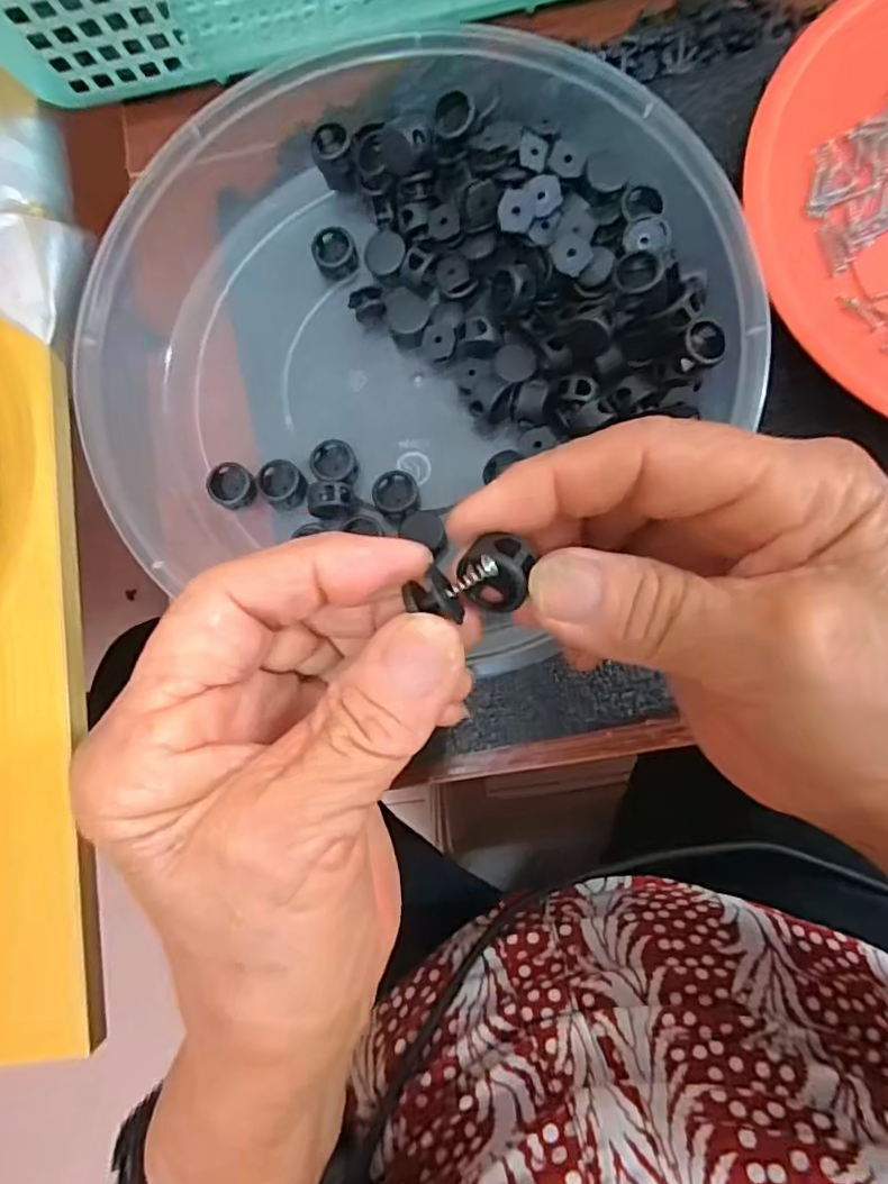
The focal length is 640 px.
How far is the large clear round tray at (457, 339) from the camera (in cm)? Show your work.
Opposite edges: (74, 401), (740, 202)
Actual span ~ 26.5 cm
Span in the image = sqrt((740 - 74)**2 + (401 - 202)**2) = 695 px
Distance from the camera = focal length * actual span / span in the image = 640 * 26.5 / 695 = 24.4 cm
